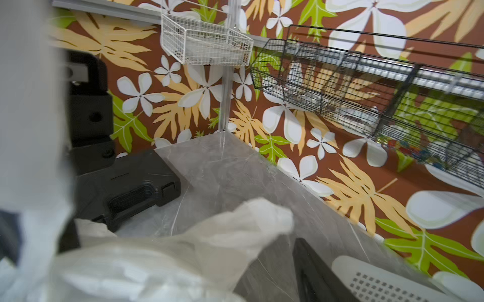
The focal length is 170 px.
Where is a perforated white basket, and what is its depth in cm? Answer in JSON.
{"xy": [199, 42], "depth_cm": 48.8}
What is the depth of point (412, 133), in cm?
38.9
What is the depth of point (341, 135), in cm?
50.7
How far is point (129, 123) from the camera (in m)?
0.613
